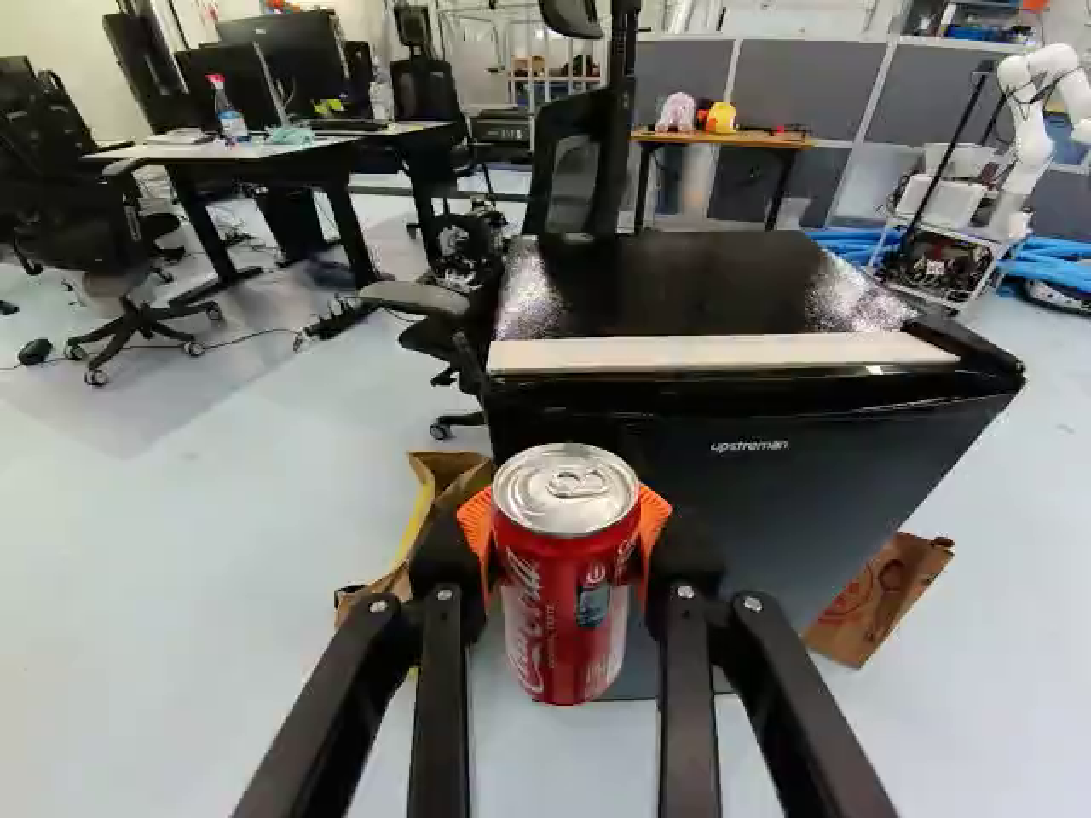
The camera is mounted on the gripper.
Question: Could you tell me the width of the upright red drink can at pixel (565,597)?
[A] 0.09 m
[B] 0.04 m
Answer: B

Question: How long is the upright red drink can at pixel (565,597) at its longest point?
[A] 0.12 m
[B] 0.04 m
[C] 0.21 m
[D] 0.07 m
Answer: A

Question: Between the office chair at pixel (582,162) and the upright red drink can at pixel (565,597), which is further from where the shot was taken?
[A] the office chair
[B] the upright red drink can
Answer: A

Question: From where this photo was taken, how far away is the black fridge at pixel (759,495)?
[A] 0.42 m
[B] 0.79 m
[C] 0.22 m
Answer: A

